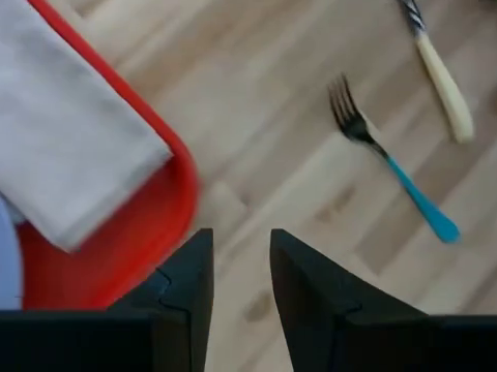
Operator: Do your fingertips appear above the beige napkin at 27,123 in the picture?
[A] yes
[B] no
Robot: B
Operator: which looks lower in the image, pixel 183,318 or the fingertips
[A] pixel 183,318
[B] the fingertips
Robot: A
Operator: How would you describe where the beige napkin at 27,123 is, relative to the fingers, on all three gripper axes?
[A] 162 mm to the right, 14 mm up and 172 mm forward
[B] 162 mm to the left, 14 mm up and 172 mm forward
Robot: B
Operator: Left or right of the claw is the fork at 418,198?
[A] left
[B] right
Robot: B
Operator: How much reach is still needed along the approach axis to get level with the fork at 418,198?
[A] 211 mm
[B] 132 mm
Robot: A
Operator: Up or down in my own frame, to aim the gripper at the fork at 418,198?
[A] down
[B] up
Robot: A
